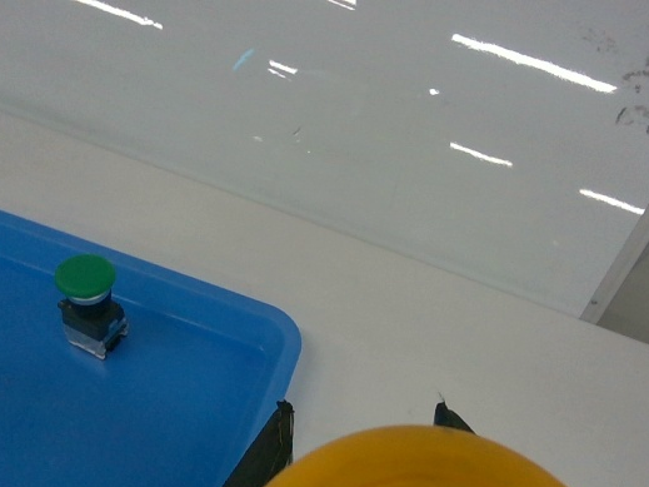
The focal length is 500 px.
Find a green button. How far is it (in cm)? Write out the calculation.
Position in the image: (84, 276)
Opposite edges: (55, 276), (115, 276)
Apparent size = 115 - 55 = 60 px
Physical size ≈ 3.6 cm
Depth = focal length × physical size / apparent size = 500 × 3.6 / 60 = 30.0 cm
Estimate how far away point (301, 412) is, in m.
0.380
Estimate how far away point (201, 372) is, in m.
0.383
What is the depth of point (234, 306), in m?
0.396
